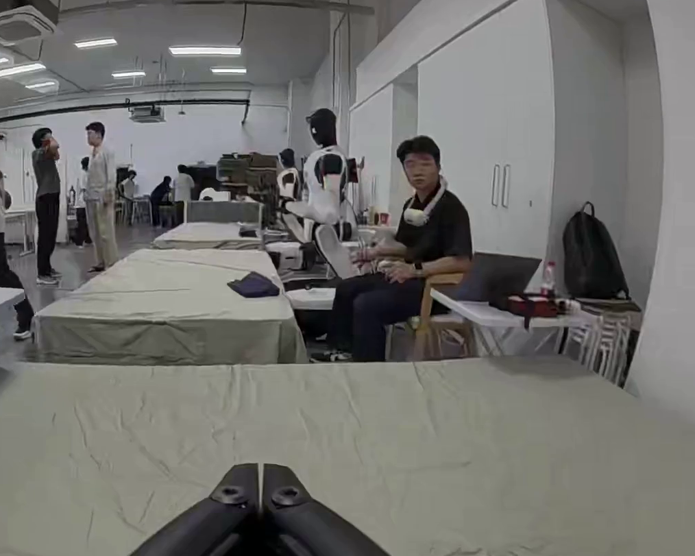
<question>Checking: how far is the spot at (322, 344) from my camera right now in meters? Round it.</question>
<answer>2.4 m or so.</answer>
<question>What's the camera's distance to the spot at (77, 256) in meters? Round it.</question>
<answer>Close to 4.8 m.</answer>
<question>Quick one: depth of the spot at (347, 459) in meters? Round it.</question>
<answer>That's 0.7 m.</answer>
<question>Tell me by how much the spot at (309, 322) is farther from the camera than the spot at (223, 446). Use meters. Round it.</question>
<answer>By about 1.7 m.</answer>
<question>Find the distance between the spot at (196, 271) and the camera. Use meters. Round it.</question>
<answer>I'd estimate 2.3 m.</answer>
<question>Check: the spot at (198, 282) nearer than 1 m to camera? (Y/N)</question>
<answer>N</answer>
